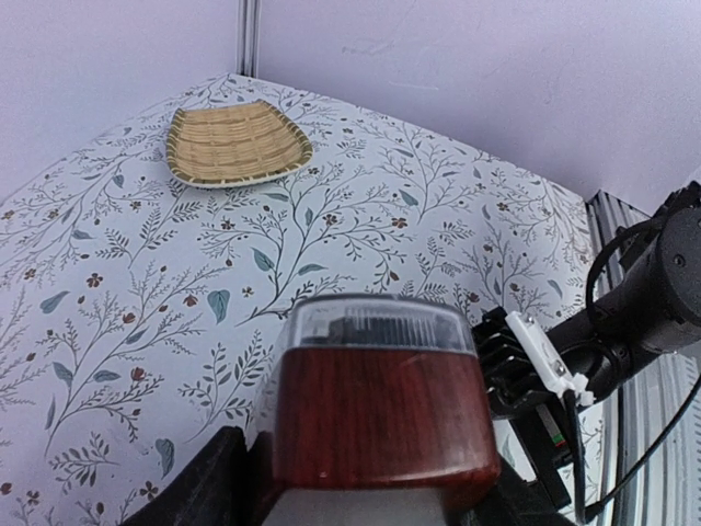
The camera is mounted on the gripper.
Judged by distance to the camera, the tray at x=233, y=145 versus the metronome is farther.
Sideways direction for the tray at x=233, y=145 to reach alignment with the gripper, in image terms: right.
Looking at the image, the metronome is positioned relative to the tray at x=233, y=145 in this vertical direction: down.
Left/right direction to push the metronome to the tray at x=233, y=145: left.
